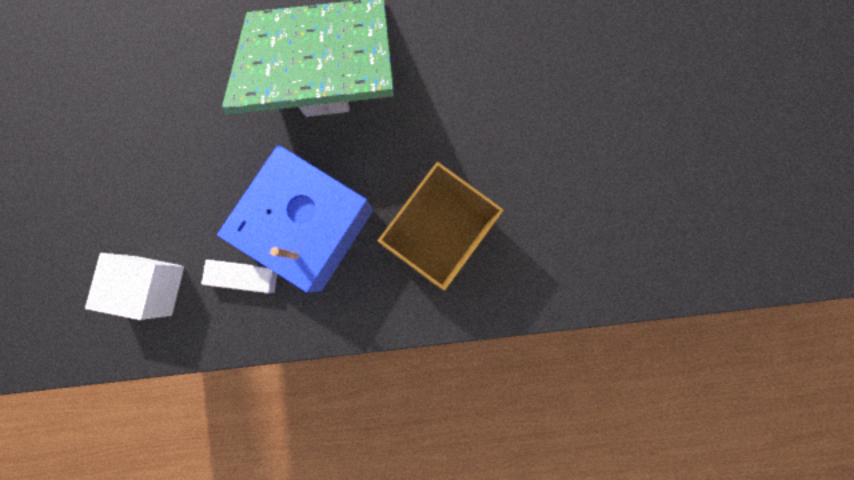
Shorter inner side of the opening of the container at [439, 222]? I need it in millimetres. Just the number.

78

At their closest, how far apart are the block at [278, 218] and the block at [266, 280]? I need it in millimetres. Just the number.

5

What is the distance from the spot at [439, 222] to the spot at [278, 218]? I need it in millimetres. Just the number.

180

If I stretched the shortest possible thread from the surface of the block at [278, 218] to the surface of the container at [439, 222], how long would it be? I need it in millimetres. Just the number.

34

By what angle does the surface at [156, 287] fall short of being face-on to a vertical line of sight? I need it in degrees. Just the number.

90

